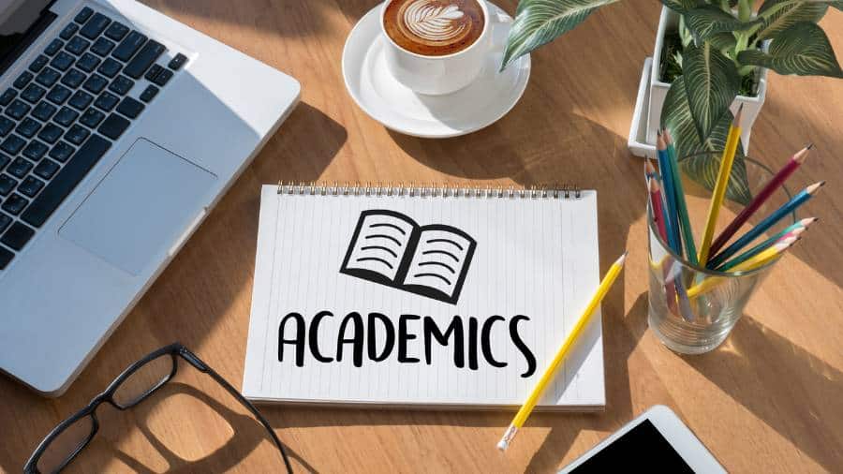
(1) camera to the glass pencil holder distance pls
(Unit: cm) Reply in plain English.
Solution: Somewhere near 95.6 centimetres.
(2) How far back from the lens is the yellow pencil near <561, 355>, in cm? Reply in plain English.
Solution: Estimated at 101.5 centimetres.
(3) is the green pencil near <681, 201> behind the point at <206, 143> depth-wise
Answer yes or no.
Solution: no
(4) In this picture, how far from the camera is the blue pencil near <669, 196>, in cm? Reply in plain English.
Solution: Looks like 94.2 centimetres.
(5) What's the camera depth reading for the spiral notebook, in cm? Reply in plain English.
Solution: The depth is 105.3 centimetres.
(6) Can you measure the spiral notebook near <422, 297> to the green pencil near <681, 201>, in cm? Reply in plain English.
Solution: Roughly 22.3 centimetres.
